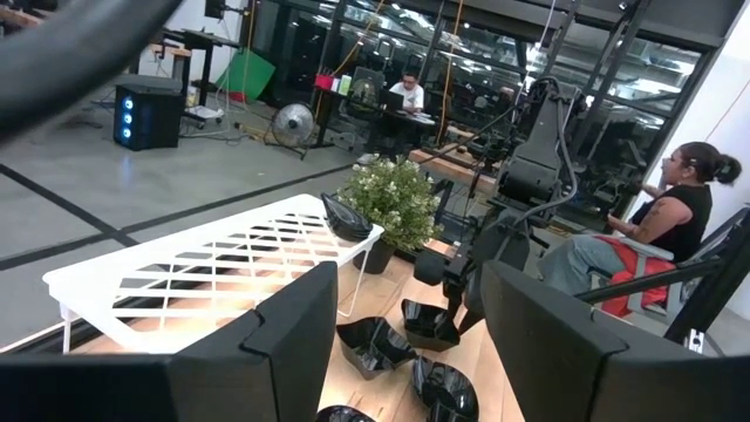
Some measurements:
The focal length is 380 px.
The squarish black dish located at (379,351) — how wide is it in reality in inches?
about 3.1 inches
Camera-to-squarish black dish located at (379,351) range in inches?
about 19.4 inches
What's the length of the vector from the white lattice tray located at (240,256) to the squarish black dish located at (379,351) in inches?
about 8.8 inches
